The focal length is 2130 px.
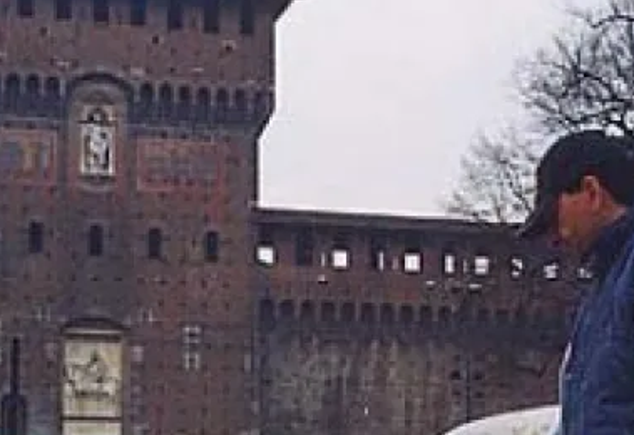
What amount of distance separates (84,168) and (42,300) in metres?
3.34

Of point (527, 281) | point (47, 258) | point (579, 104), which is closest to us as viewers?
point (579, 104)

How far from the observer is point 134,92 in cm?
5170

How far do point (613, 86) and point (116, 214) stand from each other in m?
23.8

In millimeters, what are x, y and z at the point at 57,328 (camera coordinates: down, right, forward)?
(2617, -6100, 50131)

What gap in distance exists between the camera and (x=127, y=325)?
5056cm

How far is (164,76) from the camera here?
52.1m

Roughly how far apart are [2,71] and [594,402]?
1899 inches

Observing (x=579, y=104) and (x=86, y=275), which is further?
(x=86, y=275)

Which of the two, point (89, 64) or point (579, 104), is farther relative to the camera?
point (89, 64)

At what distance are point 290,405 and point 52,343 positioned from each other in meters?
6.07

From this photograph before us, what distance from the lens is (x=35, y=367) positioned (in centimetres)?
4979

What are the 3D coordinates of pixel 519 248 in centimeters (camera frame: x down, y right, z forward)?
(52, 338, 3571)

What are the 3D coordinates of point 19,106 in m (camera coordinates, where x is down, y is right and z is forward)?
(-2.65, -7.10, 50.73)

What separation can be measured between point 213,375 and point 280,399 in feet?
6.42

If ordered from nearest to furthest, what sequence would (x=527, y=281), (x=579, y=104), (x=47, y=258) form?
(x=579, y=104) < (x=527, y=281) < (x=47, y=258)

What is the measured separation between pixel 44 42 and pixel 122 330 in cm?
730

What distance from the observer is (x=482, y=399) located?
52.2m

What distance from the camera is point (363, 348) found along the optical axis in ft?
174

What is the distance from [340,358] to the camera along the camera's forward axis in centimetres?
5276

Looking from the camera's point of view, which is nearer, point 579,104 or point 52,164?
point 579,104

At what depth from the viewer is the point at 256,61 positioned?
5336 centimetres

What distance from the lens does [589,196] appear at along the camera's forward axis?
3.65 m
